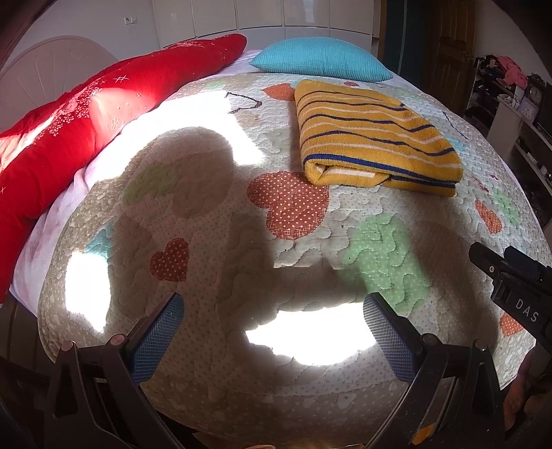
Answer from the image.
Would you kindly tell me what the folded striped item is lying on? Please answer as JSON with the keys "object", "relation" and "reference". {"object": "folded striped item", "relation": "on", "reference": "quilt"}
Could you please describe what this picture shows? A gripper is held over a bed covered with a heart-patterned quilt, on which lie a folded yellow striped garment, a turquoise pillow and a long red bundle of fabric.
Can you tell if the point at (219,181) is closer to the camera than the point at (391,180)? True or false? false
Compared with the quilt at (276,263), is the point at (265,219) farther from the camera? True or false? true
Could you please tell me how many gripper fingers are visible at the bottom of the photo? There are two gripper fingers.
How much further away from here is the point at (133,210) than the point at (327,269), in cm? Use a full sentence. The depth gap between the point at (327,269) and the farther point at (133,210) is 5.2 cm.
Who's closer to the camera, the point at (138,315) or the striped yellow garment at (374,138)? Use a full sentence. Checking the point at (138,315) against the striped yellow garment at (374,138), the one with less depth is the point at (138,315).
